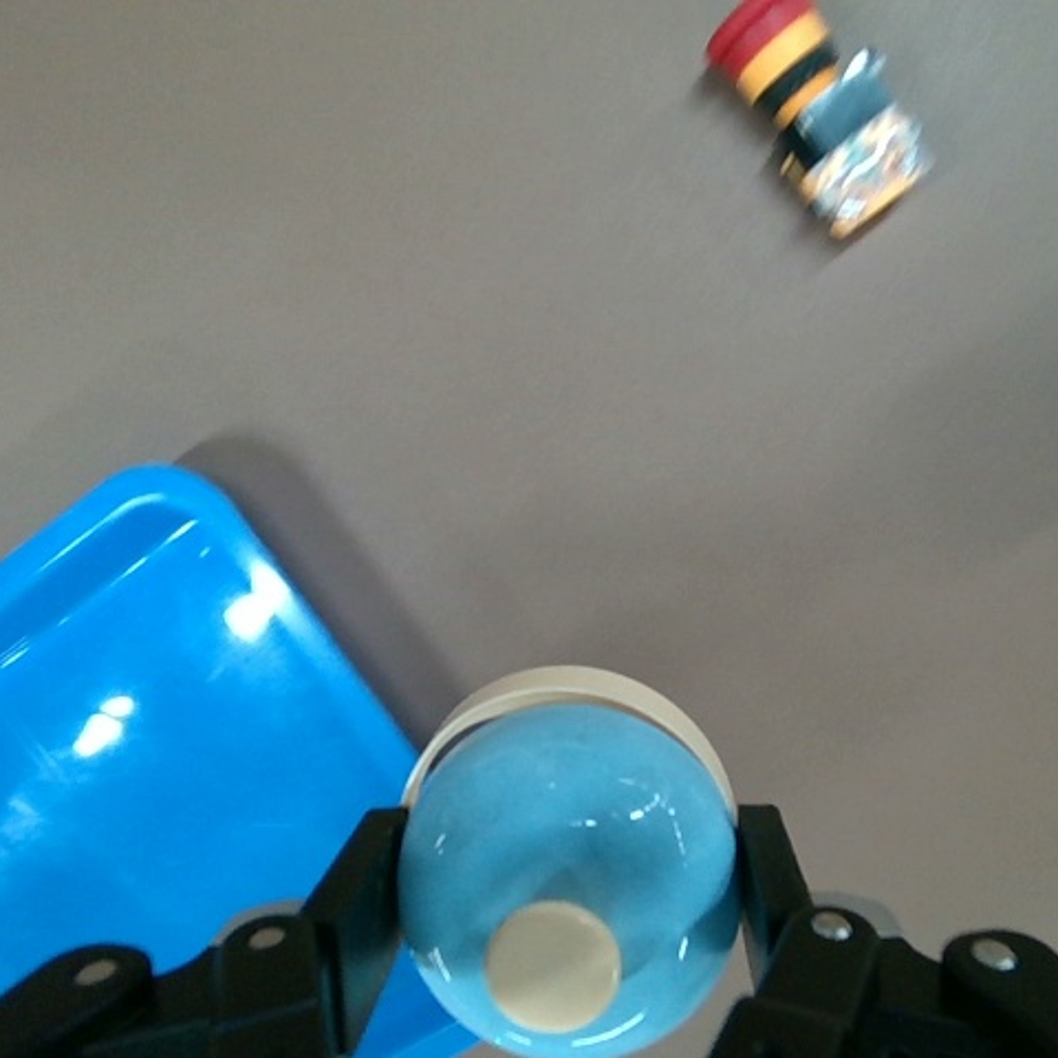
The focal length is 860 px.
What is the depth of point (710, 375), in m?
0.32
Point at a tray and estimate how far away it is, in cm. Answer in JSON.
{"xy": [115, 708], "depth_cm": 36.0}
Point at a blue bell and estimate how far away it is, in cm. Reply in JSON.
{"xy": [567, 876], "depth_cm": 12.5}
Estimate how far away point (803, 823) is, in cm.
34.5
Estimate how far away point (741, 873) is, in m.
0.14
